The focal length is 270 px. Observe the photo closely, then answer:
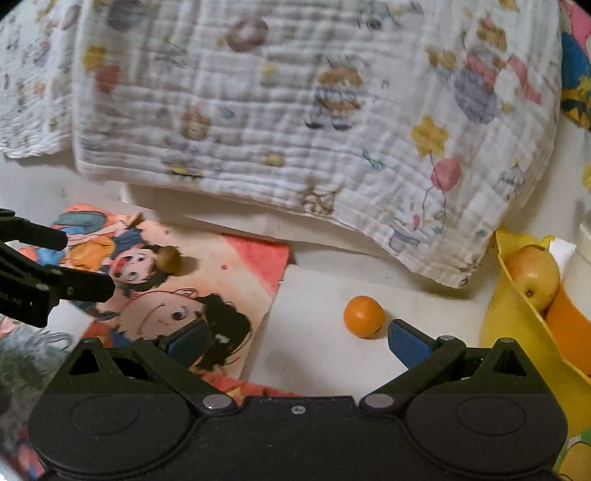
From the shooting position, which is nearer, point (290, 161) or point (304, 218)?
point (290, 161)

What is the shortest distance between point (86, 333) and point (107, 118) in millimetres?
189

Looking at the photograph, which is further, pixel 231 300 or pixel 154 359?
pixel 231 300

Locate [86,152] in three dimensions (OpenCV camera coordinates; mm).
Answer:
(-202, -97, 192)

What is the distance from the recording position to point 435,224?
0.196 meters

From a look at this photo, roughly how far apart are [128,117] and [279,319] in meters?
0.229

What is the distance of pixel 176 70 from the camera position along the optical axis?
0.594 feet

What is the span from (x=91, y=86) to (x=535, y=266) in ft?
1.324

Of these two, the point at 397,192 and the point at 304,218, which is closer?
the point at 397,192

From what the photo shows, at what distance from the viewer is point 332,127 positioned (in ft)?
0.637

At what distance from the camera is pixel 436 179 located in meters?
0.181

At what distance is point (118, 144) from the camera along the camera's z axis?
0.200m

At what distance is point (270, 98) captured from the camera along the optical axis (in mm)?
192

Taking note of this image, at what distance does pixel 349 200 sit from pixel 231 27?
0.178 metres

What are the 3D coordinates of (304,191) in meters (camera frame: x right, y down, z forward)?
(0.005, -0.053, 0.226)

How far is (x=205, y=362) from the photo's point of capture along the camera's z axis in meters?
0.184

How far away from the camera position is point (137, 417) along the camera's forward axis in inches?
1.72

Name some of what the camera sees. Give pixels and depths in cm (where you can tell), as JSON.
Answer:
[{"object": "orange", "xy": [364, 316], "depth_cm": 21.0}, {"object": "yellow bowl", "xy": [517, 333]}, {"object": "yellow-red apple", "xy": [535, 275], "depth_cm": 15.0}, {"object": "brown fruit", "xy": [169, 258], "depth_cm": 25.1}]
